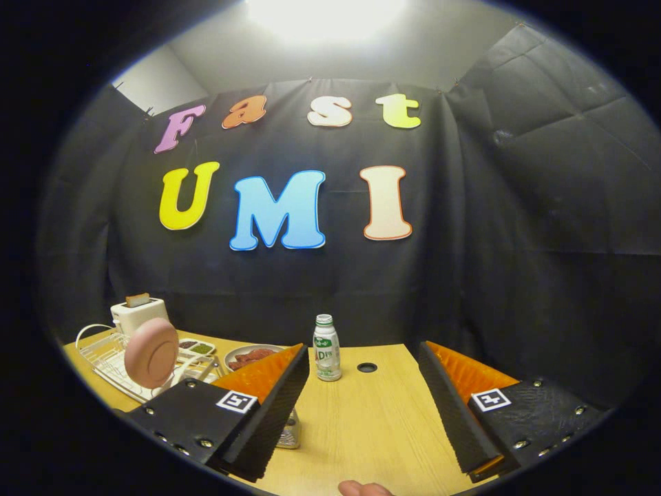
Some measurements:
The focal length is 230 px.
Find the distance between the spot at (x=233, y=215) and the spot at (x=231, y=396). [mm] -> About 779 mm.
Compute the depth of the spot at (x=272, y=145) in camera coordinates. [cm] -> About 77.9 cm.
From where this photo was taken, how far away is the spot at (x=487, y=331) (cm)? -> About 53.3 cm.
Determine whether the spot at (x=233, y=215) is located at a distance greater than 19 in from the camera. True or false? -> True.
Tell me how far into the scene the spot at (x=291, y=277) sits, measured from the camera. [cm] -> About 72.4 cm.
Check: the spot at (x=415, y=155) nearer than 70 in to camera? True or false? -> True.
